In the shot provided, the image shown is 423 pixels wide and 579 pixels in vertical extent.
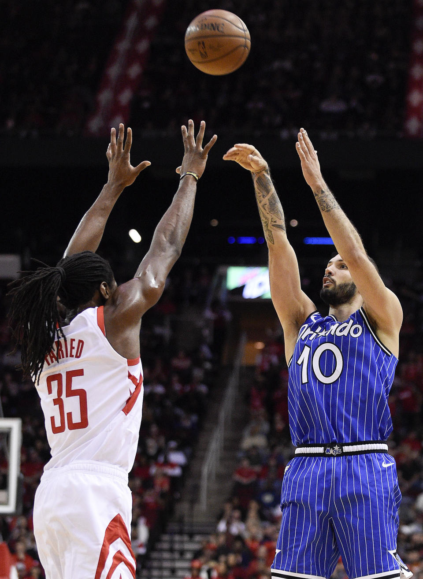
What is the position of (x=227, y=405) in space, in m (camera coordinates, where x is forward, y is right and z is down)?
(35.31, 0.37, 2.64)

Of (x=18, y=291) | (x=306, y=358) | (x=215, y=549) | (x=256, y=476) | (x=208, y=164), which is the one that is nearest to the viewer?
(x=18, y=291)

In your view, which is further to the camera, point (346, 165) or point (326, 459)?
point (346, 165)

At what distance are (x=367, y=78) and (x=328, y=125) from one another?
209cm

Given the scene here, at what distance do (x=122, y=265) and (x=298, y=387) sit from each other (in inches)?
1239

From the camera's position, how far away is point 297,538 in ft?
23.5

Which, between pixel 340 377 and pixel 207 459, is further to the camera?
pixel 207 459

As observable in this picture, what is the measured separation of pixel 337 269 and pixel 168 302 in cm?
3062

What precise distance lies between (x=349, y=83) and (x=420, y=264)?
589 centimetres

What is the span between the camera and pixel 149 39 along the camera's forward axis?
38125 mm

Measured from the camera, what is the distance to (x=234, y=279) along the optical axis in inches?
1711

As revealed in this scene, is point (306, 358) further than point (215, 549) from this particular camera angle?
No

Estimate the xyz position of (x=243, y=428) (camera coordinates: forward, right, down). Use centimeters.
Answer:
(3412, 70, 306)

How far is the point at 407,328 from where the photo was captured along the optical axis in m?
34.1

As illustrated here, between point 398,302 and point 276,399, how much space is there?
2365cm

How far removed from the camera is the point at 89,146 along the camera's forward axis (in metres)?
32.3

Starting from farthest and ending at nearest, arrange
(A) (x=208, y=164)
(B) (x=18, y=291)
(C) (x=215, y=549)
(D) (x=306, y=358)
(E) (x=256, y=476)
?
1. (A) (x=208, y=164)
2. (E) (x=256, y=476)
3. (C) (x=215, y=549)
4. (D) (x=306, y=358)
5. (B) (x=18, y=291)

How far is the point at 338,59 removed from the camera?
118 feet

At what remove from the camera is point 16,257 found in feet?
133

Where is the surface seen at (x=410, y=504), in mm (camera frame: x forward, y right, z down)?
(24875, 3191, 3445)

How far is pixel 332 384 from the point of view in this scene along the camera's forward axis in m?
7.59

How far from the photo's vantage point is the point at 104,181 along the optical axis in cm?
3609

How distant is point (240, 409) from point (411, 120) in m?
7.98
